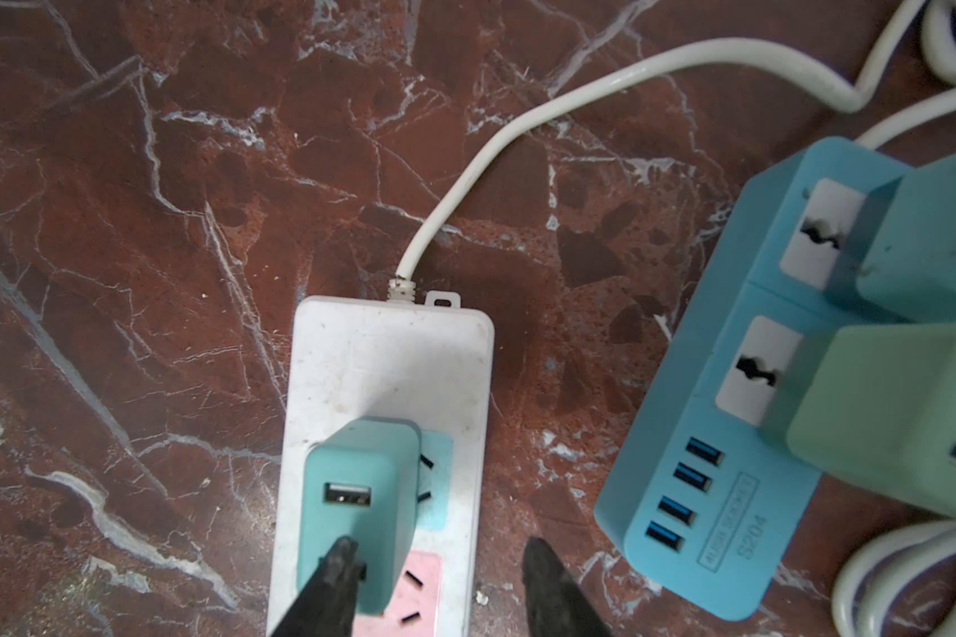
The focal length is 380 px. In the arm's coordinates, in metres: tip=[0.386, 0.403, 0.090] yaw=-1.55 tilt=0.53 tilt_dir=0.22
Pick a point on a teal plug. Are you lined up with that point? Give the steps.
Teal plug: pixel (358, 498)
Going straight down, the gripper lands at: (445, 490)
Offset right in the picture ≈ -0.019 m
Offset up in the picture ≈ 0.011 m (measured parallel to the ground, though from here the point appears below the landing spot)
Picture right, in the arm's axes = (cos(yaw), sin(yaw)) = (cos(-1.55), sin(-1.55)) = (0.021, -1.000)
Picture up, in the arm's axes = (-sin(yaw), cos(yaw)) = (1.000, 0.021)
Move = offset right · picture right + offset up · picture up = -0.019 · (0.021, -1.000) + 0.011 · (1.000, 0.021) = (0.011, 0.019) m
New position = tip + move = (0.386, 0.403) + (0.011, 0.019) = (0.397, 0.422) m
Distance to move = √(0.011² + 0.019²) = 0.022 m
Lined up (within 0.02 m)? 0.022 ≥ 0.02, so no
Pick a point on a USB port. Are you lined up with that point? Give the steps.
USB port: pixel (657, 530)
Going straight down, the gripper lands at: (445, 490)
Offset right in the picture ≈ 0.077 m
Offset up in the picture ≈ -0.013 m
Picture right, in the arm's axes = (cos(yaw), sin(yaw)) = (cos(-1.55), sin(-1.55)) = (0.021, -1.000)
Picture up, in the arm's axes = (-sin(yaw), cos(yaw)) = (1.000, 0.021)
Move = offset right · picture right + offset up · picture up = 0.077 · (0.021, -1.000) + (-0.013) · (1.000, 0.021) = (-0.011, -0.077) m
New position = tip + move = (0.386, 0.403) + (-0.011, -0.077) = (0.375, 0.326) m
Distance to move = √((-0.011)² + (-0.077)²) = 0.078 m
Lined up (within 0.02 m)? 0.078 ≥ 0.02, so no
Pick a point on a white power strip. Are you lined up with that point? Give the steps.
White power strip: pixel (384, 358)
Going straight down, the gripper lands at: (445, 490)
Offset right in the picture ≈ -0.023 m
Offset up in the picture ≈ 0.045 m
Picture right, in the arm's axes = (cos(yaw), sin(yaw)) = (cos(-1.55), sin(-1.55)) = (0.021, -1.000)
Picture up, in the arm's axes = (-sin(yaw), cos(yaw)) = (1.000, 0.021)
Move = offset right · picture right + offset up · picture up = -0.023 · (0.021, -1.000) + 0.045 · (1.000, 0.021) = (0.045, 0.024) m
New position = tip + move = (0.386, 0.403) + (0.045, 0.024) = (0.431, 0.427) m
Distance to move = √(0.045² + 0.024²) = 0.051 m
Lined up (within 0.02 m)? 0.051 ≥ 0.02, so no
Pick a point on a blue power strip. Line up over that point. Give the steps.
Blue power strip: pixel (706, 496)
Going straight down, the gripper lands at: (445, 490)
Offset right in the picture ≈ 0.092 m
Offset up in the picture ≈ 0.000 m
Picture right, in the arm's axes = (cos(yaw), sin(yaw)) = (cos(-1.55), sin(-1.55)) = (0.021, -1.000)
Picture up, in the arm's axes = (-sin(yaw), cos(yaw)) = (1.000, 0.021)
Move = offset right · picture right + offset up · picture up = 0.092 · (0.021, -1.000) + 0.000 · (1.000, 0.021) = (0.002, -0.092) m
New position = tip + move = (0.386, 0.403) + (0.002, -0.092) = (0.388, 0.311) m
Distance to move = √(0.002² + (-0.092)²) = 0.092 m
Lined up before the move (within 0.02 m)? 0.092 ≥ 0.02, so no
